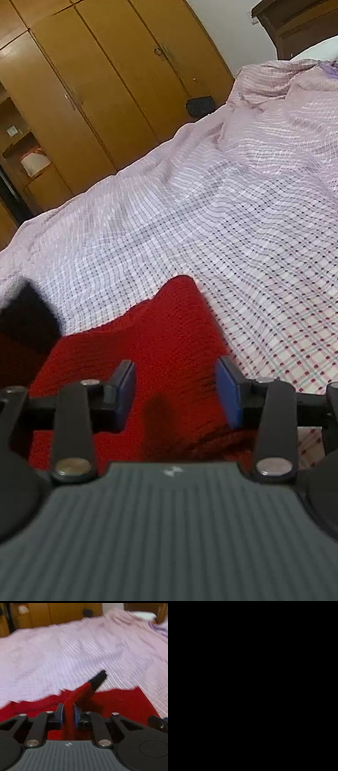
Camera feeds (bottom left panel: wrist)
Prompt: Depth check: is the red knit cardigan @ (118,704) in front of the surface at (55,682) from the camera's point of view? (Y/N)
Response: Y

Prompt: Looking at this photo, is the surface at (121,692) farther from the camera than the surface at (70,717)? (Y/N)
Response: Y

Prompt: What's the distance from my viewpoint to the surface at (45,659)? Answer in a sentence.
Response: It's 47.7 cm away.

